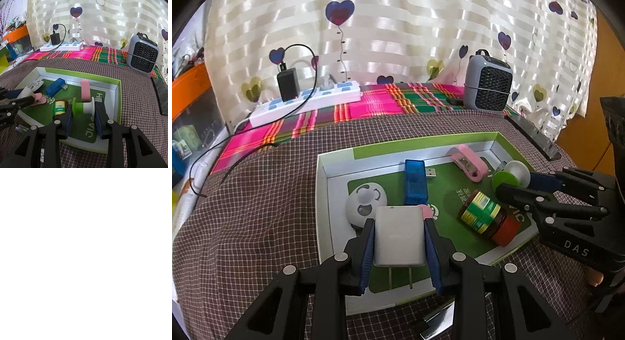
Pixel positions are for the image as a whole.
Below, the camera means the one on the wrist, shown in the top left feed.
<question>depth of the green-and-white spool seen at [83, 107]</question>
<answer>104mm</answer>
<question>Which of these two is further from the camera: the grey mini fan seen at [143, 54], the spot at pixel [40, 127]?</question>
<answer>the grey mini fan seen at [143, 54]</answer>
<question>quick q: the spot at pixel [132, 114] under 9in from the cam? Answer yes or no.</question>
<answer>yes</answer>
